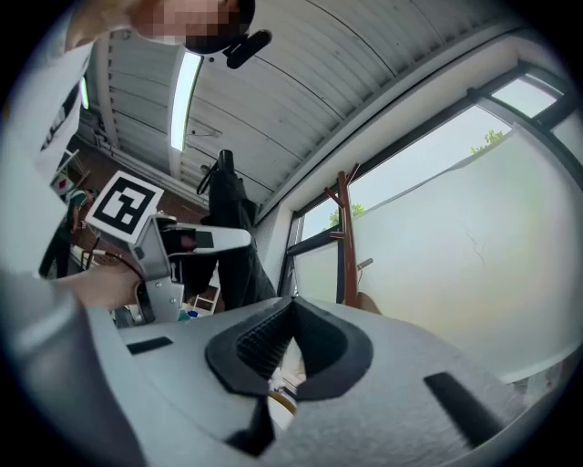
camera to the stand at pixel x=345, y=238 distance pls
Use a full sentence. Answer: The stand at pixel x=345, y=238 has a depth from the camera of 0.380 m.
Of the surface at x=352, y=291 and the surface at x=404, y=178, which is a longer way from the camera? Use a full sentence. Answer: When the surface at x=352, y=291 and the surface at x=404, y=178 are compared by camera distance, the farther is the surface at x=404, y=178.
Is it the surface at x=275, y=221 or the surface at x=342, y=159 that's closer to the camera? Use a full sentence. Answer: Looking at the surface at x=275, y=221 and the surface at x=342, y=159, the camera sits closer to the surface at x=342, y=159.
